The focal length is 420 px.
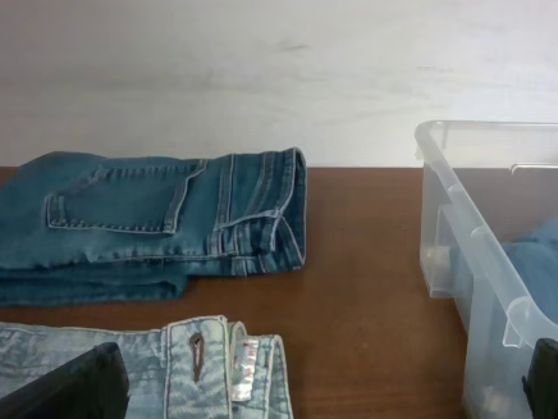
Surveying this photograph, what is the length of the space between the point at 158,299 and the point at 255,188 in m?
0.14

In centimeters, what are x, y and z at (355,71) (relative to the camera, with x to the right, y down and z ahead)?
(10.4, -18.8, 55.9)

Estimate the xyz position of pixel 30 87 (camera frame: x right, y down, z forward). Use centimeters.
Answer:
(-34.4, -16.9, 62.5)

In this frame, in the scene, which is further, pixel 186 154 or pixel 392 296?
pixel 186 154

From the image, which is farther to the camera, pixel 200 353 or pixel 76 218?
pixel 76 218

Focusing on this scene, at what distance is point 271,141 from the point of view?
24.41 inches

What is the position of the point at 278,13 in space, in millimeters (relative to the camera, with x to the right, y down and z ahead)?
(0, -251, 539)

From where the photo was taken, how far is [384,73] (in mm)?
556

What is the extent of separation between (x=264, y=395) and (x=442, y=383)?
128 millimetres

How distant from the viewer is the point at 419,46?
536 millimetres

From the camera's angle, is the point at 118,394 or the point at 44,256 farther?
the point at 44,256

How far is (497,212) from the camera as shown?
1.273ft

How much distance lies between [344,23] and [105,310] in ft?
1.42

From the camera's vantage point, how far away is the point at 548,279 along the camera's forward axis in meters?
0.29

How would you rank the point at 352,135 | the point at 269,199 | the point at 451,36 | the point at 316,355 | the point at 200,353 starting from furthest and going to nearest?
the point at 352,135 → the point at 451,36 → the point at 269,199 → the point at 316,355 → the point at 200,353

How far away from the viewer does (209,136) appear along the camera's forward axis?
2.057 ft

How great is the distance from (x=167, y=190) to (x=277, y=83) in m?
0.22

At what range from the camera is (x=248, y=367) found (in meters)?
0.27

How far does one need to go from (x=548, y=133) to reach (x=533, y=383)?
1.107 ft

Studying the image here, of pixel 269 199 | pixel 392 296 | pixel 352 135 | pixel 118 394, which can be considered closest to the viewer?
pixel 118 394

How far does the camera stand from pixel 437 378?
0.934 ft

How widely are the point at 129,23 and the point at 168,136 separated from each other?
0.15 m

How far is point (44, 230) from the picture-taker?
16.62 inches
